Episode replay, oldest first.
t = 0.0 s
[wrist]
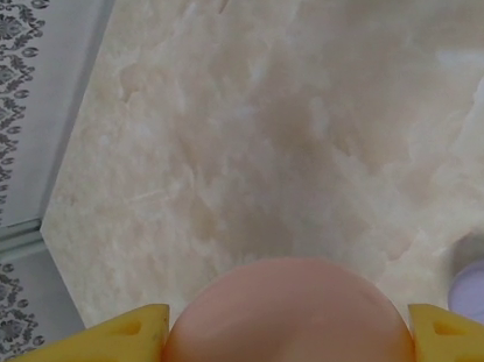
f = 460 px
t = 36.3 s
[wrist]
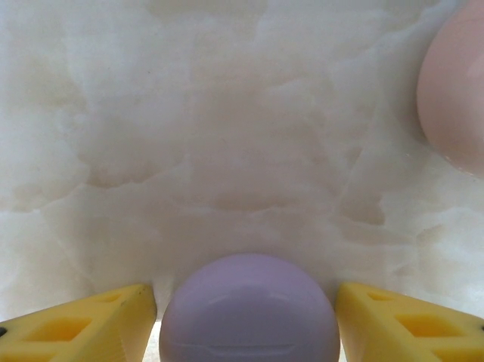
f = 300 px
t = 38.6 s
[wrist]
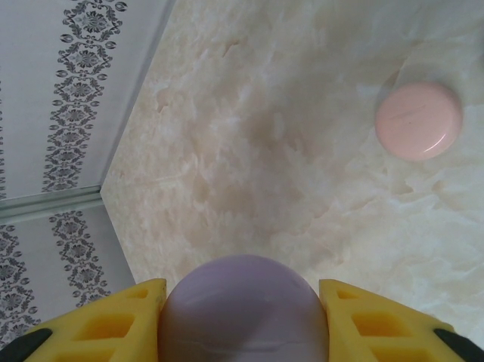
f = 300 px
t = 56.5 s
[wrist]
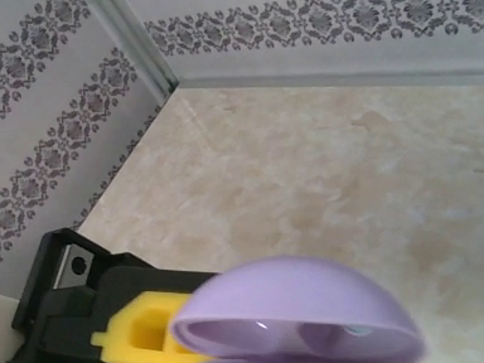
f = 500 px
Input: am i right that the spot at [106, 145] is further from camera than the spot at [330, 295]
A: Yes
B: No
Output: A
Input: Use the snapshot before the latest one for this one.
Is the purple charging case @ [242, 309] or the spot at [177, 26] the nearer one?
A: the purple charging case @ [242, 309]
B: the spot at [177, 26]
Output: A
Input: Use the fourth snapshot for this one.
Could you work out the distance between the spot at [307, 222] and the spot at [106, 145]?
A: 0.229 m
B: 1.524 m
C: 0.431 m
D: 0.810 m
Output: C
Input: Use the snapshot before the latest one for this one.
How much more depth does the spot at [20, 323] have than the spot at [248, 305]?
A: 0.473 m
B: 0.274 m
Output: A
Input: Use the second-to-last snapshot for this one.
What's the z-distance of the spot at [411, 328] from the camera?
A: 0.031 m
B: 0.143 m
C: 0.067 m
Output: C
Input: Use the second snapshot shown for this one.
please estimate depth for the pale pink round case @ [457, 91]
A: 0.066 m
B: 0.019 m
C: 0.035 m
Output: A
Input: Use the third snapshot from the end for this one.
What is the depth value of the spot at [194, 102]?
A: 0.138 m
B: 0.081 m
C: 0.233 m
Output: B
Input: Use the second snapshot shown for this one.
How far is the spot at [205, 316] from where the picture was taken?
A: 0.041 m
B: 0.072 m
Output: B
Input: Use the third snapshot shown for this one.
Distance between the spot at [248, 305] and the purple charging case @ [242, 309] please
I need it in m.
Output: 0.002 m
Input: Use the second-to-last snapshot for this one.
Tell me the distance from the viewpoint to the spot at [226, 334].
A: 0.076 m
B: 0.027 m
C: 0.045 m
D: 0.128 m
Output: A
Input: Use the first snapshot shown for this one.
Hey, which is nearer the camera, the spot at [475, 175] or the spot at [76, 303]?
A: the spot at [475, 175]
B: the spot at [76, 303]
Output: A
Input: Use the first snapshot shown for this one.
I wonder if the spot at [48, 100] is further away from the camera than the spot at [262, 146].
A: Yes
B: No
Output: A
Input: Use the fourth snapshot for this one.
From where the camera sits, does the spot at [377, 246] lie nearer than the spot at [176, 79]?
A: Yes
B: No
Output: A
